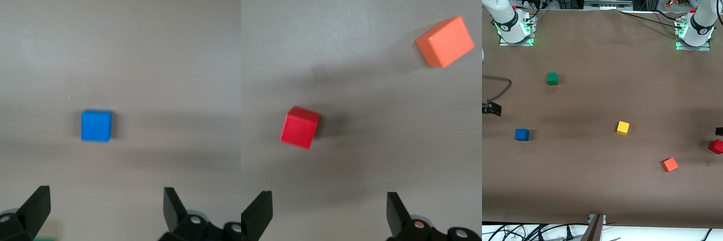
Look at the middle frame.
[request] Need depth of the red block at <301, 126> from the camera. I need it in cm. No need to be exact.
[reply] 30 cm
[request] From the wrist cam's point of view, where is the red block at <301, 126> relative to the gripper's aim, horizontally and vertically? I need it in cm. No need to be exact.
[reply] 5 cm left and 4 cm up
